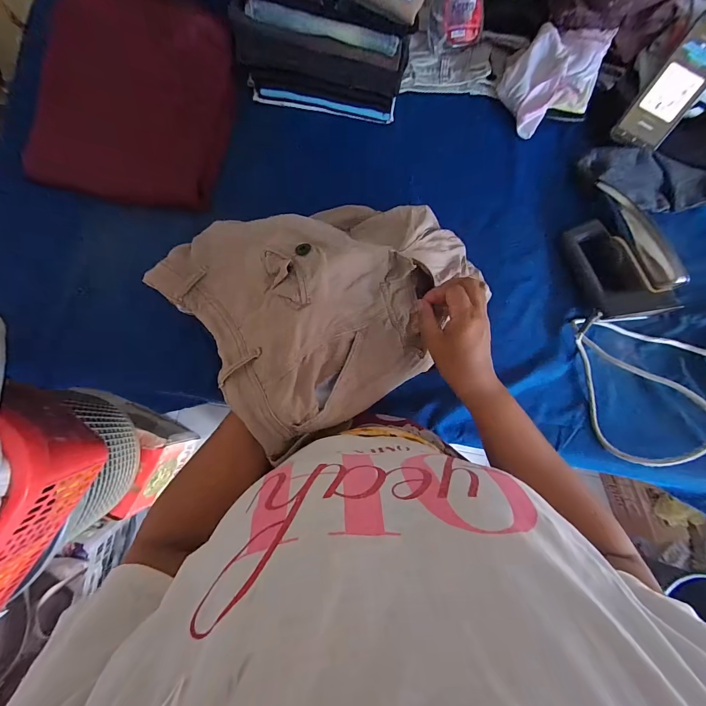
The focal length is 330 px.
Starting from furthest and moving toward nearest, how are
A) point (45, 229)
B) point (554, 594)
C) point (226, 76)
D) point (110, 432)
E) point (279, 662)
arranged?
point (110, 432), point (226, 76), point (45, 229), point (554, 594), point (279, 662)

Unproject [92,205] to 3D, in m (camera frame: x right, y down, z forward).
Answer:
(-0.391, -0.220, 0.493)

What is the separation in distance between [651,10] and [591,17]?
0.076 meters

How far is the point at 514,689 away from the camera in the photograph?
4.99 inches

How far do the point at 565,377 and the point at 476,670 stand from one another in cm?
48.2

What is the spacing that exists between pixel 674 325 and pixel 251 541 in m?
0.720

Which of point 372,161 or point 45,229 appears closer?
point 45,229

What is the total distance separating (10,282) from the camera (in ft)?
1.483

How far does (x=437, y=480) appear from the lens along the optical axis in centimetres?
22.0

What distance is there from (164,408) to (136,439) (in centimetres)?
48.4

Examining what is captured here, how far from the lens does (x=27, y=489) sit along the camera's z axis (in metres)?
0.410

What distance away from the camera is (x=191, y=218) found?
0.530 meters

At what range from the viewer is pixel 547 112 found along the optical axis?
55.1 centimetres

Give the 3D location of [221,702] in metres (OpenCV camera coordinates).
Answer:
(-0.050, 0.133, 0.125)

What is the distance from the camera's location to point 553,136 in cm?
55.9

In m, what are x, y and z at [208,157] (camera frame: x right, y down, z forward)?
(-0.235, -0.316, 0.532)

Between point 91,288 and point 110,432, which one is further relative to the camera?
point 110,432

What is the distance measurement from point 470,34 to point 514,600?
752 mm

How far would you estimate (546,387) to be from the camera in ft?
1.653

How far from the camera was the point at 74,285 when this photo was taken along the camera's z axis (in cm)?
47.5

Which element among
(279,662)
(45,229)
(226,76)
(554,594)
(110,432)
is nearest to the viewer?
(279,662)

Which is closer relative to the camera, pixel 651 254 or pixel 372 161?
pixel 651 254

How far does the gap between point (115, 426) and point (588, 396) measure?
106.0cm
